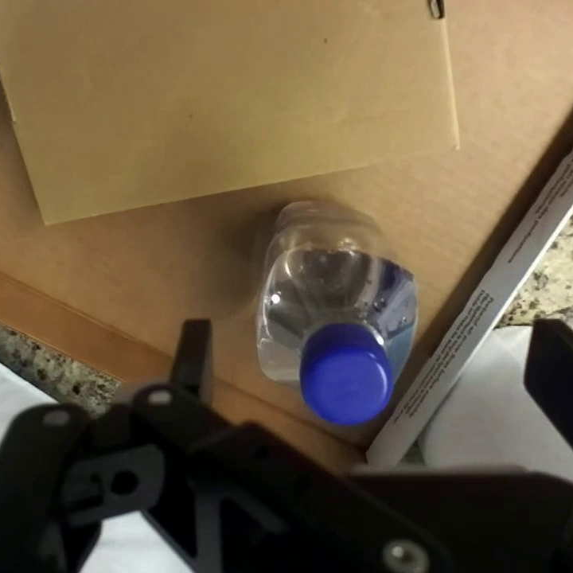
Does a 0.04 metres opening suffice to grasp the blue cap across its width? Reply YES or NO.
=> YES
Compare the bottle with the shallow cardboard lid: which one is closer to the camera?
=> The bottle is nearer the lens.
